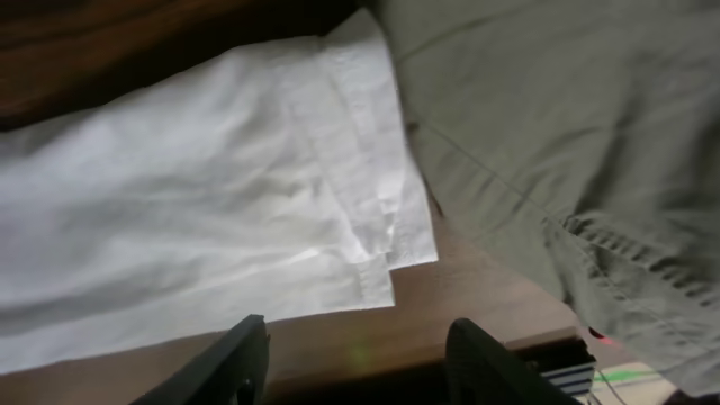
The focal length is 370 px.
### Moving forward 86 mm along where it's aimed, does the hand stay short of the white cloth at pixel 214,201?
Yes.

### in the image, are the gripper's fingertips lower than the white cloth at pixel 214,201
Yes.

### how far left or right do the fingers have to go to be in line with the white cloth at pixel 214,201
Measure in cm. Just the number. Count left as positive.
7.9

